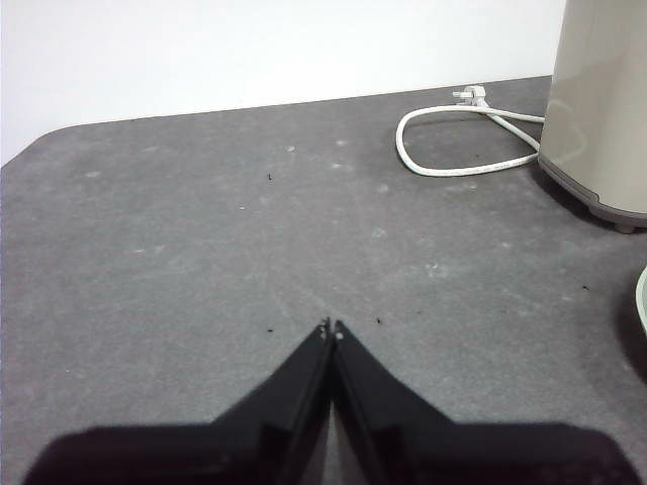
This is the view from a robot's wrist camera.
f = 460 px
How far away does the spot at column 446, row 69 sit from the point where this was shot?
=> 749 mm.
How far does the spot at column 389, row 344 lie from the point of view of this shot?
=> 288 mm.
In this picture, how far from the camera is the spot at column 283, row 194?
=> 471 mm.
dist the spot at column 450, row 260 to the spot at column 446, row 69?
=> 501 mm.
